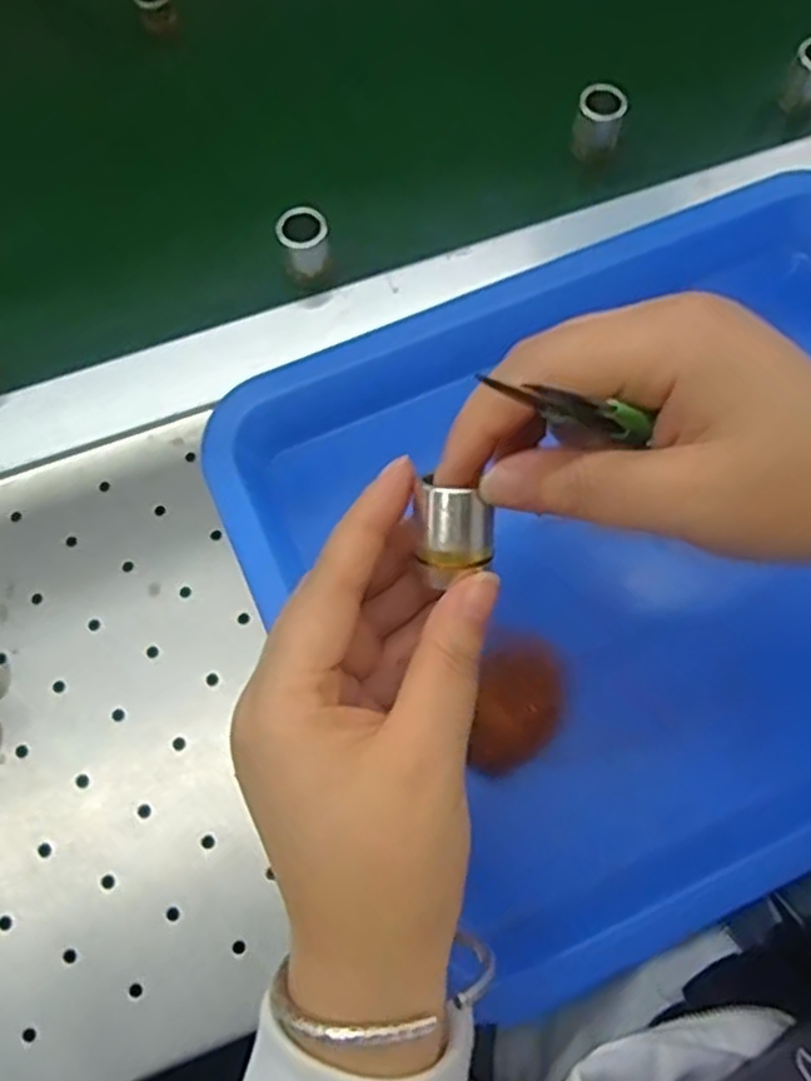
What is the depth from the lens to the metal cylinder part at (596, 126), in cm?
41.1
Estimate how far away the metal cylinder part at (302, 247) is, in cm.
38.7
